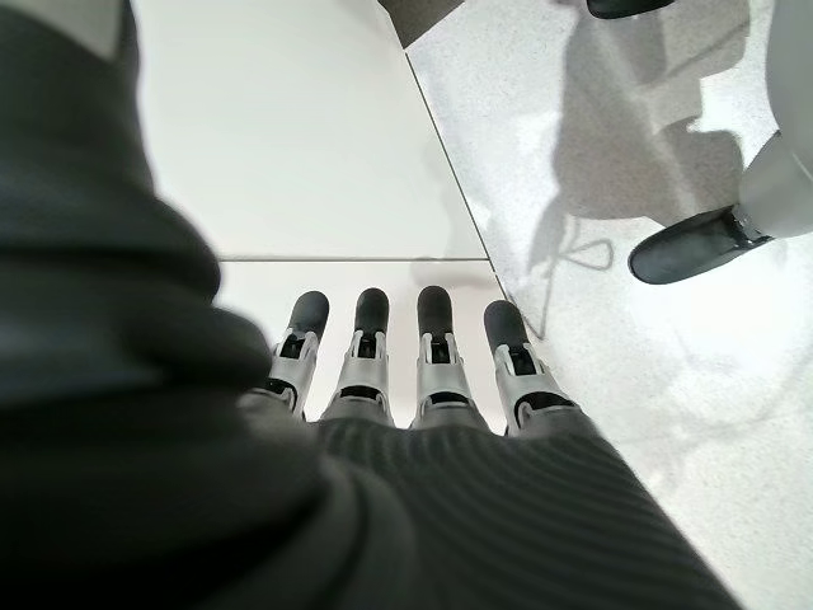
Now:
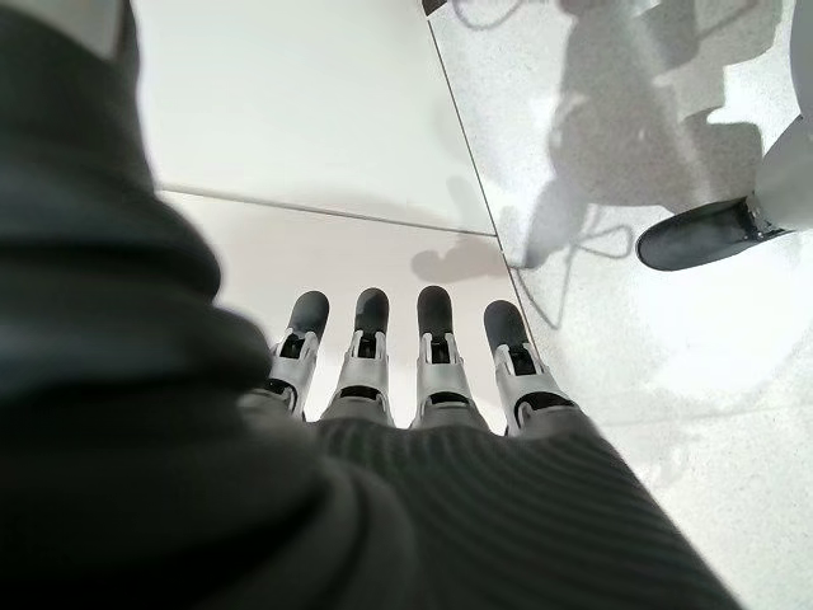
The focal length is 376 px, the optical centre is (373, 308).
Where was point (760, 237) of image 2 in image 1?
[750, 244]
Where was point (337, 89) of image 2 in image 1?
[322, 129]
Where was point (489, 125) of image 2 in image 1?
[472, 150]
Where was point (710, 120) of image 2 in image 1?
[690, 130]
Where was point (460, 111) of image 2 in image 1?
[443, 138]
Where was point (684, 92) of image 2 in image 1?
[661, 109]
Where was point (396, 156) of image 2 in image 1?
[385, 190]
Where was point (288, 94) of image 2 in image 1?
[274, 139]
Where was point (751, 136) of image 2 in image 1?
[731, 148]
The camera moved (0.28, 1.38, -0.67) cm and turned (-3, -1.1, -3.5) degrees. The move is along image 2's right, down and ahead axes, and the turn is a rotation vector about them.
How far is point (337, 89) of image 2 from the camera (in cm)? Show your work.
Same point in image 1: (322, 129)
Lens distortion: small
With the camera's turn undone = (322, 129) rotated by (3, 1.1, 3.5) degrees = (340, 102)
Disparity in y = 102 - 89 = 13 px
Pixels from centre = 102 - 308 = -206 px
Depth = (focal length · move down - pixels from centre · move ahead) / disparity = (376 · 1.38 - (-206) · (-0.67)) / 13 = (518.88 - 138.02) / 13 = 380.86 / 13 = 29.3 cm
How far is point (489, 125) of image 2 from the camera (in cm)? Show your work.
Same point in image 1: (472, 150)
Lens distortion: small
With the camera's turn undone = (472, 150) rotated by (3, 1.1, 3.5) degrees = (493, 132)
Disparity in y = 132 - 125 = 7 px, too small to triangulate
Depth ≈ 55.1 cm
